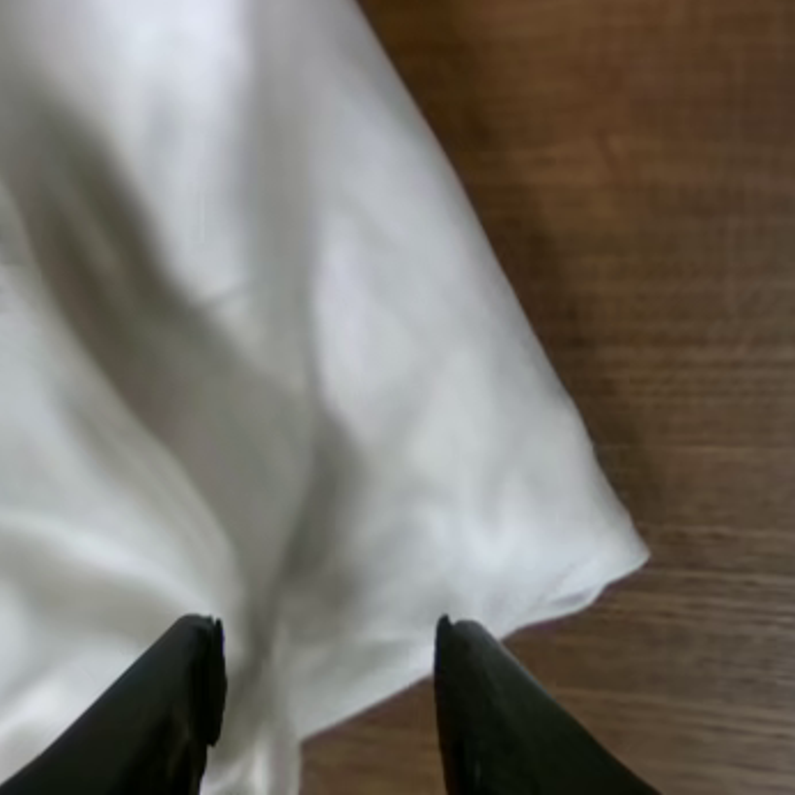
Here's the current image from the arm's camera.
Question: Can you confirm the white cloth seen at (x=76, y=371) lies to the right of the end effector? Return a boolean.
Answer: false

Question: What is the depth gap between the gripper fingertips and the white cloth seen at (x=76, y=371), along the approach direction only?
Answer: 6.2 centimetres.

